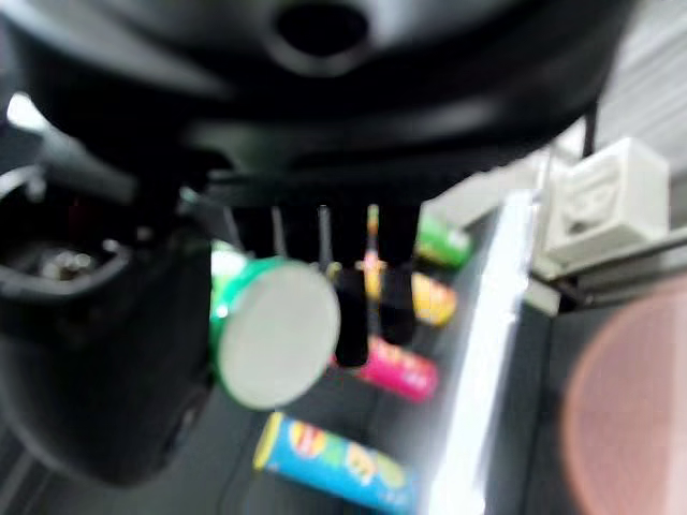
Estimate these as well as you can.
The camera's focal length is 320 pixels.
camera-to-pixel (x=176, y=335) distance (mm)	69
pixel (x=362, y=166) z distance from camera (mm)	60
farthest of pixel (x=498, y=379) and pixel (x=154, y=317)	pixel (x=498, y=379)
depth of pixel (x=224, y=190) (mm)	72
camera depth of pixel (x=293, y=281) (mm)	88
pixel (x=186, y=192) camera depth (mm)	66
